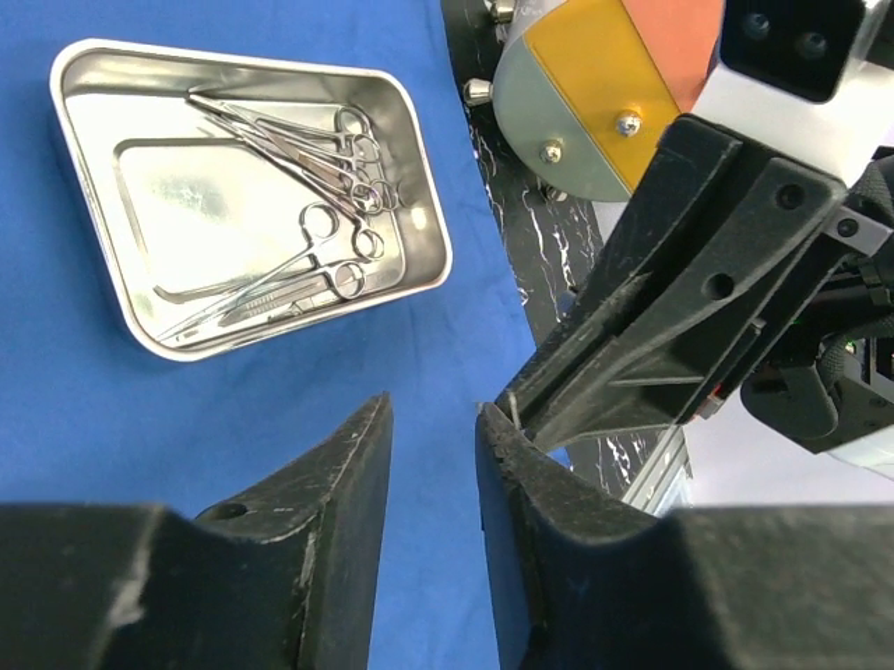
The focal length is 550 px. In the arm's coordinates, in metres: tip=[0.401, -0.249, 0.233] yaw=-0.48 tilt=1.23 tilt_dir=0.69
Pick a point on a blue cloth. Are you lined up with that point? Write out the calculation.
Blue cloth: pixel (106, 422)
Going straight down, the gripper lands at: (139, 418)
Offset right in the picture ≈ -0.017 m
Offset up in the picture ≈ -0.003 m
Picture right, in the arm's axes = (cos(yaw), sin(yaw)) = (cos(-0.48), sin(-0.48)) = (0.887, -0.462)
Picture up, in the arm's axes = (-sin(yaw), cos(yaw)) = (0.462, 0.887)
Move = offset right × picture right + offset up × picture up = -0.017 × (0.887, -0.462) + (-0.003) × (0.462, 0.887) = (-0.016, 0.005) m
Goal = tip + move = (0.401, -0.249) + (-0.016, 0.005) = (0.385, -0.244) m
Distance to move = √((-0.016)² + 0.005²) = 0.017 m
Lined up (within 0.02 m)? 0.017 < 0.02, so yes
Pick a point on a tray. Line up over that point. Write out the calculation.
Tray: pixel (193, 215)
Going straight down, the gripper lands at: (139, 418)
Offset right in the picture ≈ 0.018 m
Offset up in the picture ≈ 0.120 m
Picture right, in the arm's axes = (cos(yaw), sin(yaw)) = (cos(-0.48), sin(-0.48)) = (0.887, -0.462)
Picture up, in the arm's axes = (-sin(yaw), cos(yaw)) = (0.462, 0.887)
Move = offset right × picture right + offset up × picture up = 0.018 × (0.887, -0.462) + 0.120 × (0.462, 0.887) = (0.071, 0.098) m
Goal = tip + move = (0.401, -0.249) + (0.071, 0.098) = (0.472, -0.151) m
Distance to move = √(0.071² + 0.098²) = 0.121 m
Lined up before moving (within 0.02 m)? 0.121 ≥ 0.02, so no
